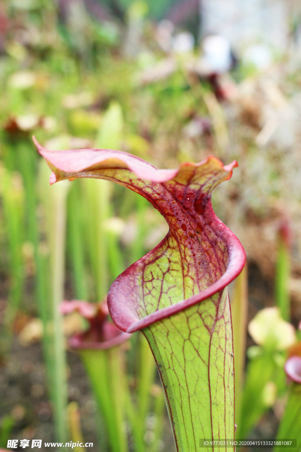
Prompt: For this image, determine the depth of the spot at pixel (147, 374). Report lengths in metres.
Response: Depth: 0.482 metres.

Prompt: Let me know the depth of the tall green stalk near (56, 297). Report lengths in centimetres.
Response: It's roughly 47.2 centimetres from the lens.

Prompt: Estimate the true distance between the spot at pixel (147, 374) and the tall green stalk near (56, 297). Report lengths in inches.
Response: Roughly 5.2 inches.

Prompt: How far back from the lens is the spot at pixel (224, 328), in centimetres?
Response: It's about 24.8 centimetres away.

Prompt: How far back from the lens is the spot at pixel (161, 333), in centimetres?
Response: The spot at pixel (161, 333) sits about 24.6 centimetres away.

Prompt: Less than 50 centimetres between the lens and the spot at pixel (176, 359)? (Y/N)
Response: Y.

